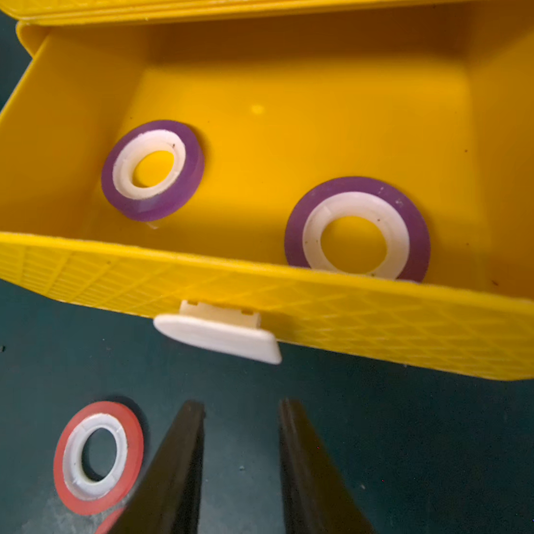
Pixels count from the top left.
Query: More than 3 centimetres wide: is that true of the purple tape roll located at 149,203? Yes or no?
Result: Yes
Query: The purple tape roll located at 149,203 from the white drawer handle located at 210,328, distance? Use centimetres.
Result: ~8.1 centimetres
